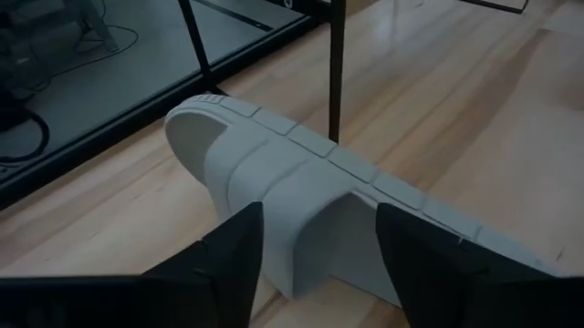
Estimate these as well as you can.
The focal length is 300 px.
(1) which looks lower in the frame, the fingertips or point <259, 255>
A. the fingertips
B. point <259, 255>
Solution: B
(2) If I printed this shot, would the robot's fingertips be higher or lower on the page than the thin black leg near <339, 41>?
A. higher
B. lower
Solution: B
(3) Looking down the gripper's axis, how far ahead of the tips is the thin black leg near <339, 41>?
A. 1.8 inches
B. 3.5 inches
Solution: B
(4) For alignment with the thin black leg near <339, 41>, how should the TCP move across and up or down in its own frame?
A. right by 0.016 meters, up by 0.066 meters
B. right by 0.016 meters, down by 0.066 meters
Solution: A
